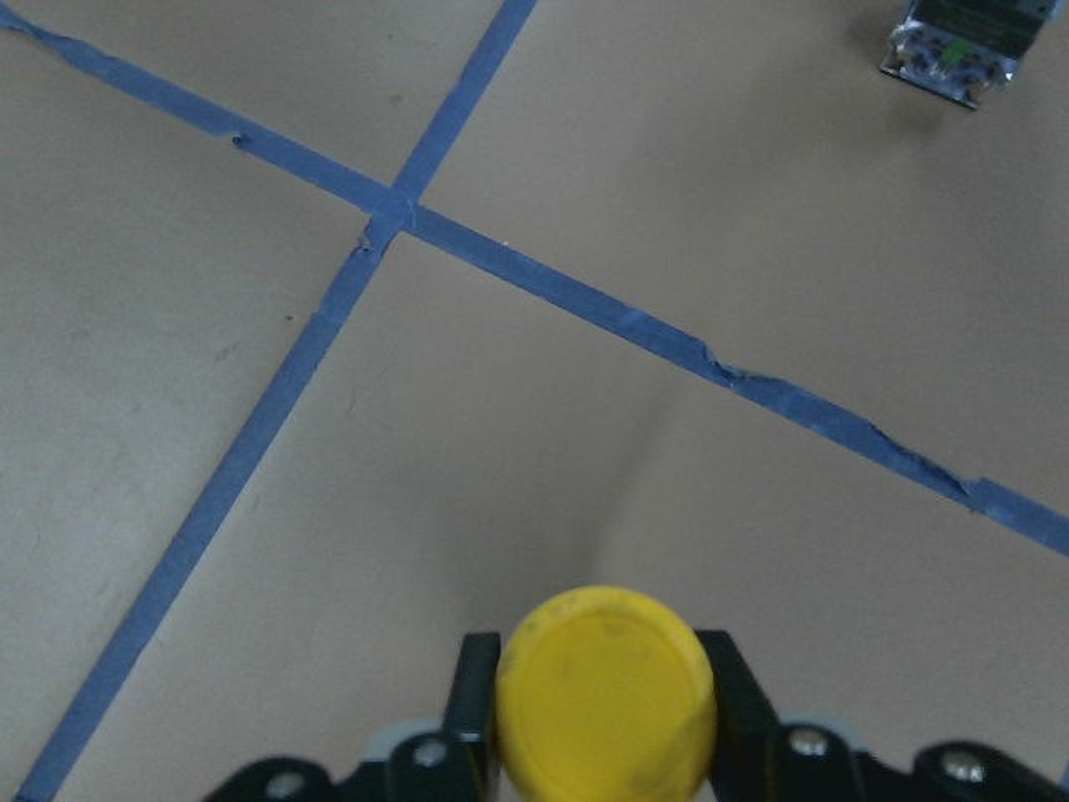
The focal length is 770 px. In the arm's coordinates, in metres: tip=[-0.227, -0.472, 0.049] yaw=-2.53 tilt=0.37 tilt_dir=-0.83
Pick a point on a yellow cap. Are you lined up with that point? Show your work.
Yellow cap: pixel (605, 689)
Going straight down, the gripper lands at: (596, 686)
Gap right in the image: about 0.001 m
Gap up in the image: about 0.003 m
Image right, in the arm's axes = (cos(yaw), sin(yaw)) = (cos(-2.53), sin(-2.53)) = (-0.819, -0.574)
Image up, in the arm's axes = (-sin(yaw), cos(yaw)) = (0.574, -0.819)
Move = gap right * image right + gap up * image up = 0.001 * (-0.819, -0.574) + 0.003 * (0.574, -0.819) = (0.001, -0.003) m
Goal = tip + move = (-0.227, -0.472) + (0.001, -0.003) = (-0.226, -0.475) m
Length of the move = sqrt(0.001^2 + (-0.003)^2) = 0.003 m
Lined up (within 0.02 m)? 0.003 < 0.02, so yes
